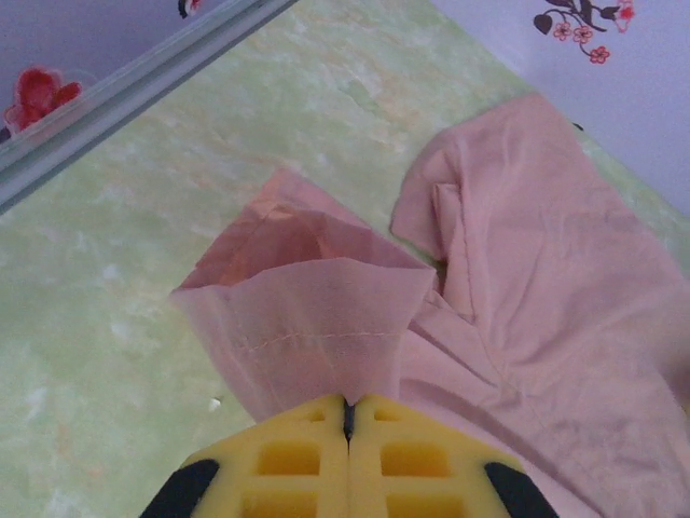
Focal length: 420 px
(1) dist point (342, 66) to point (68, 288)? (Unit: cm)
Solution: 32.6
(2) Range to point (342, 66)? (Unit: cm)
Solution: 43.8
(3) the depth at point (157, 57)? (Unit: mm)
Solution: 391
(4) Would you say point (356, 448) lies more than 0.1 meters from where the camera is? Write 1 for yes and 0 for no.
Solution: 0
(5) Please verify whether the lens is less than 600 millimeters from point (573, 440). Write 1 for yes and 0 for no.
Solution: 1
